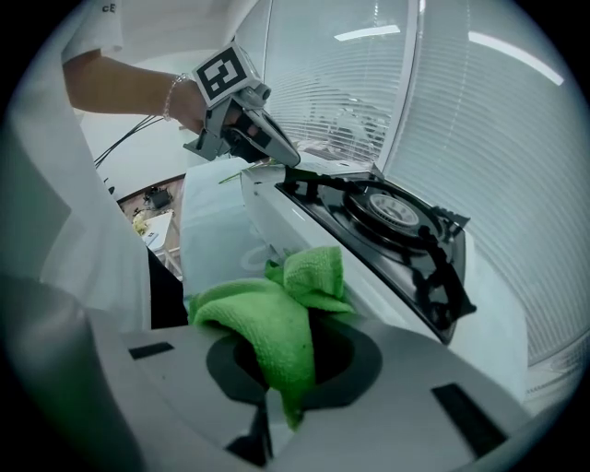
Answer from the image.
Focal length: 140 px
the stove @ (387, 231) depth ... 110 mm
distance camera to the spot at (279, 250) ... 147 mm
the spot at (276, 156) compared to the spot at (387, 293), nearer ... the spot at (387, 293)
